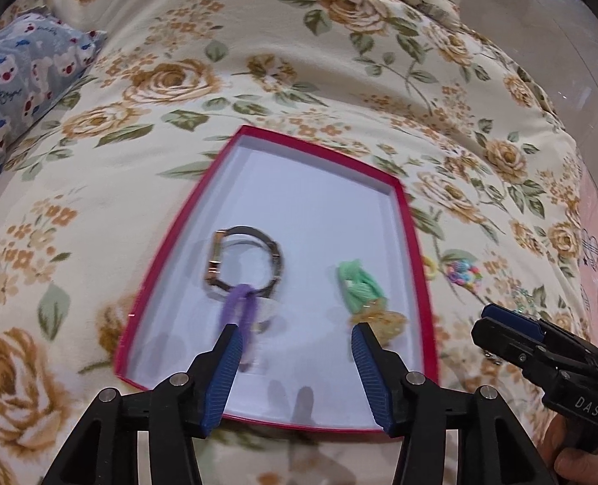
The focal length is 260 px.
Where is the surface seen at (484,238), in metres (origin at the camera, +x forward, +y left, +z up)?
(0.346, -0.304, 0.013)

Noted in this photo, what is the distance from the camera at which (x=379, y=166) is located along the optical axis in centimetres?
38.1

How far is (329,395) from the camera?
15.5 cm

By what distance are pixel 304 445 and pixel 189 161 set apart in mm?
291

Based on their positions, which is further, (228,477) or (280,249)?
(280,249)

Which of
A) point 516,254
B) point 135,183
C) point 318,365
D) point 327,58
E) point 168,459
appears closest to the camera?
point 168,459

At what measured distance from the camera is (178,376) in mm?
72

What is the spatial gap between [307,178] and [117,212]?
0.211 meters

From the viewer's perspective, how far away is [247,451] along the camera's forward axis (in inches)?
4.40

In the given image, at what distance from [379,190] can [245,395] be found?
28.7 cm

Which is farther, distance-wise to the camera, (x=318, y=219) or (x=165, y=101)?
(x=165, y=101)

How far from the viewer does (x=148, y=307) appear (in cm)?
14.5

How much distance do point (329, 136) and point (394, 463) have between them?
42.7 centimetres

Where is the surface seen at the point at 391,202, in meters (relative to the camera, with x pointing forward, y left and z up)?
(0.318, -0.119, 0.053)

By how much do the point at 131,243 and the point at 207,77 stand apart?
378 millimetres

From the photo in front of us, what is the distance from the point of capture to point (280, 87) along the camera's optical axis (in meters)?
0.446

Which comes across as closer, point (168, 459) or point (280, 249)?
point (168, 459)

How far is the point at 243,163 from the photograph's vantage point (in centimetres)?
28.2

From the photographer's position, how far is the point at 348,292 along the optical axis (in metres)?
0.205

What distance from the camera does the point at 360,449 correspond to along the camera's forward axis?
0.126 metres

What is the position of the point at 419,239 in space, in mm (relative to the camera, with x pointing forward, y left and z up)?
(302, -152, 6)

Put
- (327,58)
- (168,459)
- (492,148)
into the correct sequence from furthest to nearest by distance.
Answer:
(492,148)
(327,58)
(168,459)
